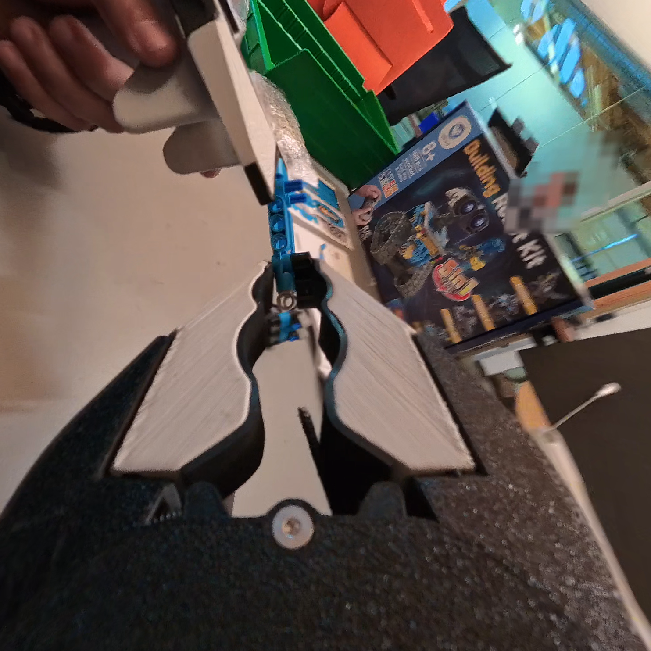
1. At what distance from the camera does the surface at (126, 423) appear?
2.7 in
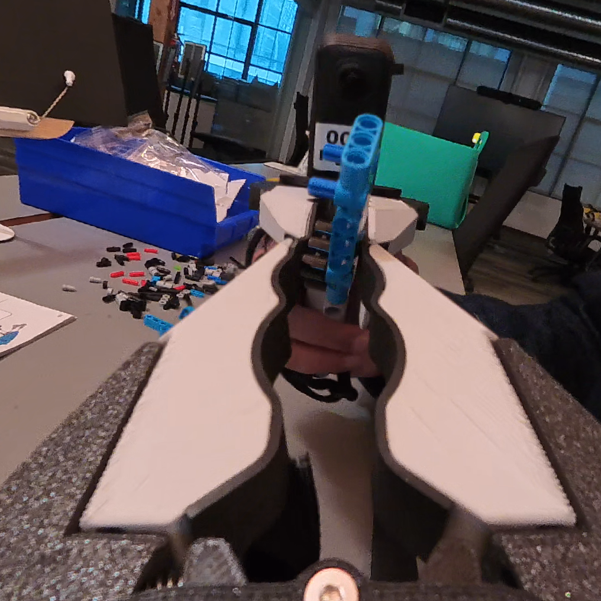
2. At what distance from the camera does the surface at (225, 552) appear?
2.4 in
